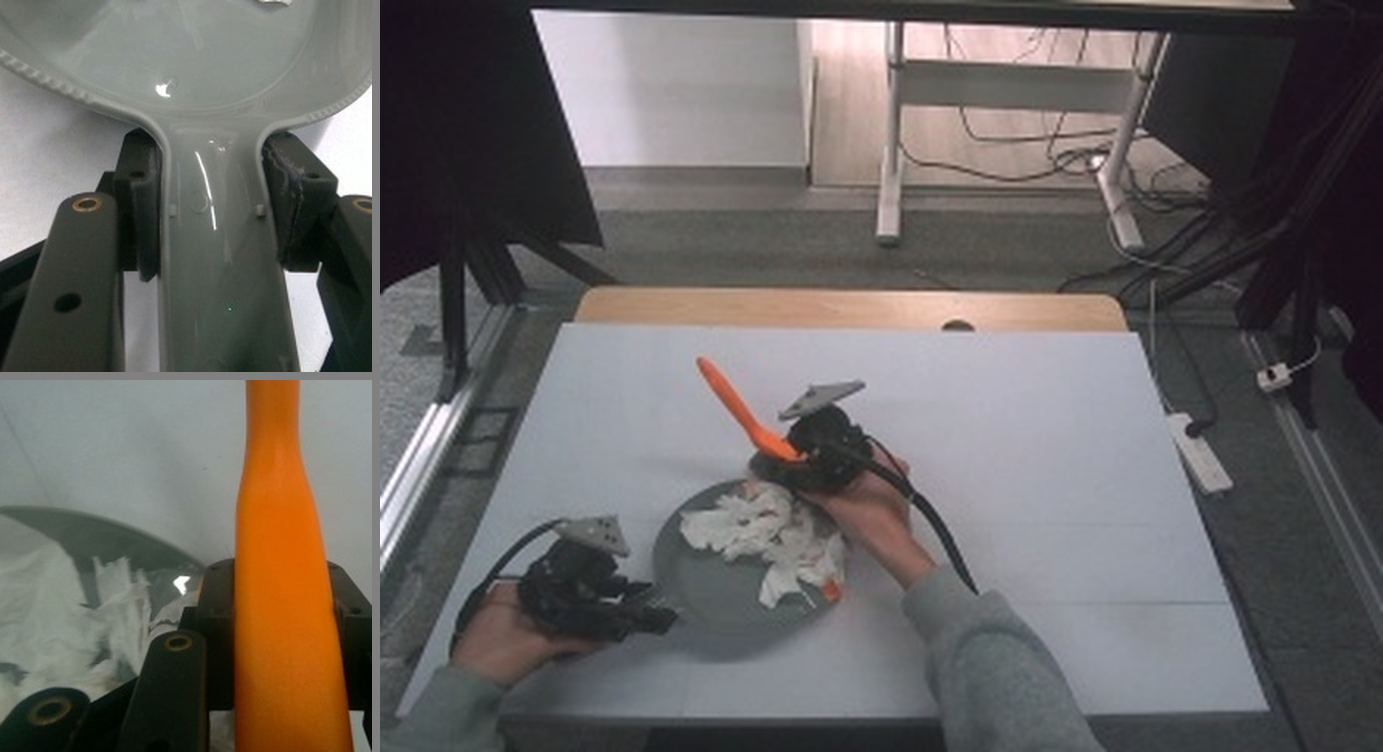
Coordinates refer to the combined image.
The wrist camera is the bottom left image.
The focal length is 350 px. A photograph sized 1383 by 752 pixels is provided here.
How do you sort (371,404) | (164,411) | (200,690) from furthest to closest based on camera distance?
(164,411)
(371,404)
(200,690)

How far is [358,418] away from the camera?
0.644ft

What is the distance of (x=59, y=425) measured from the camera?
0.24m

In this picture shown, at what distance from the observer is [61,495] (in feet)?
0.69

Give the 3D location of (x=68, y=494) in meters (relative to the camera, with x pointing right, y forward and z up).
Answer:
(-0.066, 0.210, 0.041)

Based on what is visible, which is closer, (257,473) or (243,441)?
(257,473)

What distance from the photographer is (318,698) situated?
0.213 ft

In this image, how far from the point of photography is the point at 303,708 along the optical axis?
6.4cm

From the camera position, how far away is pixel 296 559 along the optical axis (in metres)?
0.08

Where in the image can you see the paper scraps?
(23, 608)

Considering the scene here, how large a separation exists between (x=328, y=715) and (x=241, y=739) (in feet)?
0.06

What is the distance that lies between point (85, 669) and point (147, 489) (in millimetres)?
101

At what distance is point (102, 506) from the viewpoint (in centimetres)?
19.9

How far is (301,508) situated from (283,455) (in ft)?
0.06

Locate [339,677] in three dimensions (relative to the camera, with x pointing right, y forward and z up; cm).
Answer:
(3.2, 6.8, -2.3)

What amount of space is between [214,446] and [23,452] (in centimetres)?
12.2

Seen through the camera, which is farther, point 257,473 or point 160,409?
point 160,409

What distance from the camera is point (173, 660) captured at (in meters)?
0.07

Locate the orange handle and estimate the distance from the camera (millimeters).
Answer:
(286, 617), 74 millimeters
